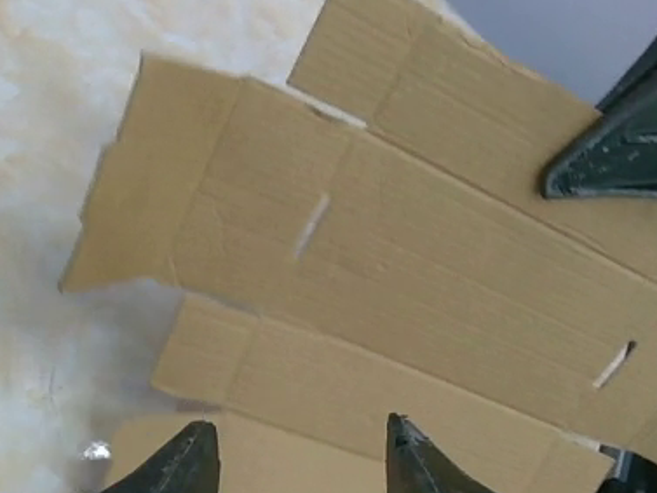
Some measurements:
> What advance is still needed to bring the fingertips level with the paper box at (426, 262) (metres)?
The forward offset of the paper box at (426, 262) from the gripper's fingertips along the gripper's axis is 0.137 metres.
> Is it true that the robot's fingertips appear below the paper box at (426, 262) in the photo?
Yes.
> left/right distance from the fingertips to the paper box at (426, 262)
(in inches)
Seen from the wrist camera, the paper box at (426, 262) is offset from the fingertips by 2.1 inches to the right.
